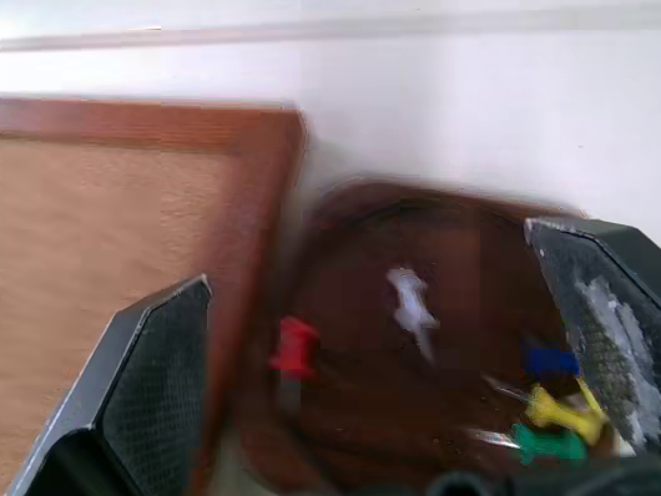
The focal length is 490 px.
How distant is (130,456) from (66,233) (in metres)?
0.152

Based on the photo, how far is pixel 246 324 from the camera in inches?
6.22

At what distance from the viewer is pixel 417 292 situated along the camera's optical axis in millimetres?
163

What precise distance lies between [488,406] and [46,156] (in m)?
0.200

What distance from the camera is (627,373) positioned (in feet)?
0.236

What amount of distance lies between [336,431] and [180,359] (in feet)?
0.249

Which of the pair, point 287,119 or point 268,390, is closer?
point 268,390

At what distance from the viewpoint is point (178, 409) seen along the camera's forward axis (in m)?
0.080

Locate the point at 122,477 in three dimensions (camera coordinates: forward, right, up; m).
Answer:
(0.062, -0.027, -0.030)

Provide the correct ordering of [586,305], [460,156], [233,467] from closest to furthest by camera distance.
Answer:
[586,305]
[233,467]
[460,156]

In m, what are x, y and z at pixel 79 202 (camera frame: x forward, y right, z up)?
(0.195, -0.102, 0.018)

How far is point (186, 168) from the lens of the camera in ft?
0.645

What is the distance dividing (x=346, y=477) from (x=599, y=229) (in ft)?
0.323

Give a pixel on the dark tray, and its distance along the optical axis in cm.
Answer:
(352, 429), 14.5 cm

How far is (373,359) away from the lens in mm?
154

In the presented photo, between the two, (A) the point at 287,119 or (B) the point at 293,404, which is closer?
(B) the point at 293,404

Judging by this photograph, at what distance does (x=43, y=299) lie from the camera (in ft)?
0.583

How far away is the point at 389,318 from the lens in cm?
15.9
